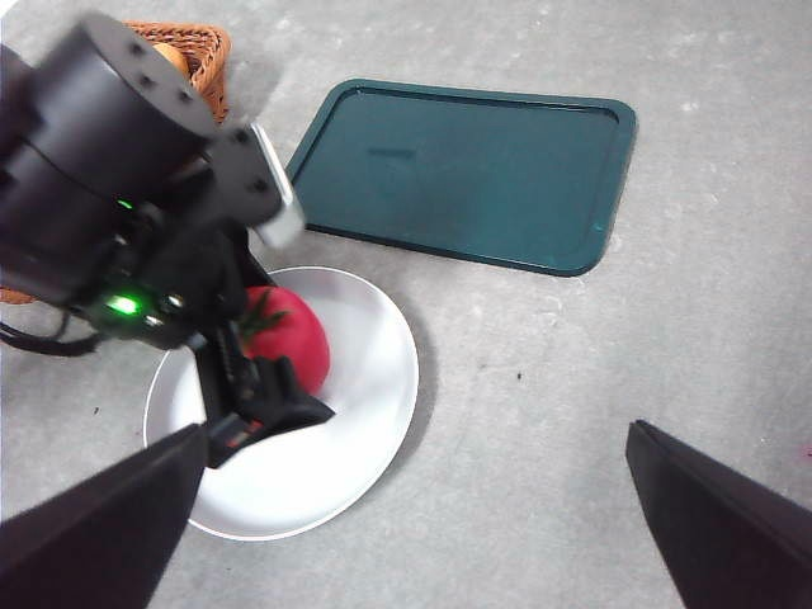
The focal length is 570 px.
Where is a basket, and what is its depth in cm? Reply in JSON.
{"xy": [204, 45], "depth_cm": 51.4}
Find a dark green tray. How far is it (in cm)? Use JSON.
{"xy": [484, 176], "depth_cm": 44.7}
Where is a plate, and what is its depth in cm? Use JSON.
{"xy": [297, 478], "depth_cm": 35.4}
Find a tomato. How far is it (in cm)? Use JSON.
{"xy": [281, 326], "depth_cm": 32.2}
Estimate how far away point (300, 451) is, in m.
0.36
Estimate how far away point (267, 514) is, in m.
0.34
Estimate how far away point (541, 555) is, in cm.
31.0
